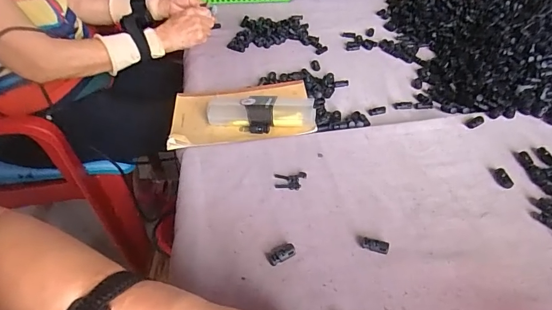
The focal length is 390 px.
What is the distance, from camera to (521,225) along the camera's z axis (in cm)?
40.9

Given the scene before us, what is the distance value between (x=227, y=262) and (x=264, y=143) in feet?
0.63

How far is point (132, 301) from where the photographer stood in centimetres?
27.3

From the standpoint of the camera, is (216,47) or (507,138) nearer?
(507,138)

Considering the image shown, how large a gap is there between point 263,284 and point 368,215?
5.60 inches

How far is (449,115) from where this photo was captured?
0.58 m

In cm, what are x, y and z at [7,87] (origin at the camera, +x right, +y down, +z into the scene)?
(-45.5, -11.7, 71.3)

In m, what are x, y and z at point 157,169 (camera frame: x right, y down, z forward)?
(-0.247, 0.030, 0.850)

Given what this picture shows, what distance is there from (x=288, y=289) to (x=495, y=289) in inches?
7.81

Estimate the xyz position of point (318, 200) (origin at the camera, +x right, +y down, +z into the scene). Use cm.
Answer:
(5.1, 5.4, 45.6)

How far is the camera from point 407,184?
46.8cm

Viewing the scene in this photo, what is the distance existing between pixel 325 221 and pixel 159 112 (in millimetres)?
532

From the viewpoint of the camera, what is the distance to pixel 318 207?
448 millimetres

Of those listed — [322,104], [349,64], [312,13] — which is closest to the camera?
[322,104]

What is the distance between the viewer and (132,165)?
835mm

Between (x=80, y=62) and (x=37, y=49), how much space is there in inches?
2.42

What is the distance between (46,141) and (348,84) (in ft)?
1.75

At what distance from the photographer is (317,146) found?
0.53 m

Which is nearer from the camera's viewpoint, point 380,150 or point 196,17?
point 380,150

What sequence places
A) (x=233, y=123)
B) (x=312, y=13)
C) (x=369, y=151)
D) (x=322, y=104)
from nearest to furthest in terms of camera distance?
(x=369, y=151)
(x=233, y=123)
(x=322, y=104)
(x=312, y=13)

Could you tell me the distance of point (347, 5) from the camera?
1013 millimetres

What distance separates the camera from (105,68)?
74.9cm

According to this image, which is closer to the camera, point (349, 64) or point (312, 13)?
point (349, 64)
